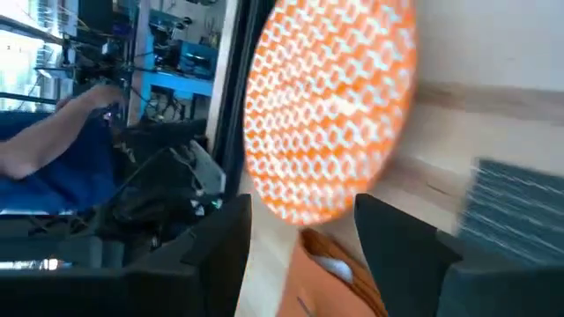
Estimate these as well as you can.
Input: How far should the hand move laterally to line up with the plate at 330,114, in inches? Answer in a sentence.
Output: Relative to the jaws, the side-to-side position of the plate at 330,114 is 1.1 in to the right.
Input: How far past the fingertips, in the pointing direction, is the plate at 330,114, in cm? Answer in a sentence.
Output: The approach-axis offset between the TCP and the plate at 330,114 is 12.9 cm.
